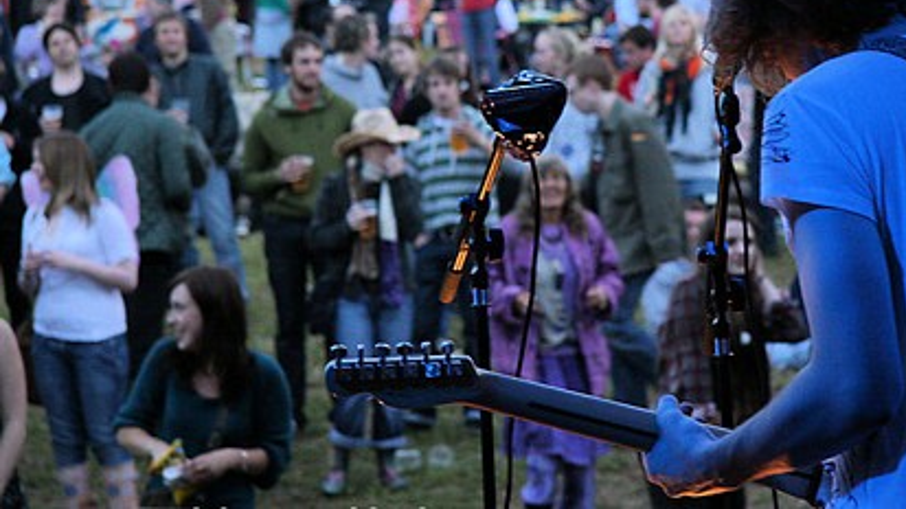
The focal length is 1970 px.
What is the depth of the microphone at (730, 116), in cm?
318.4
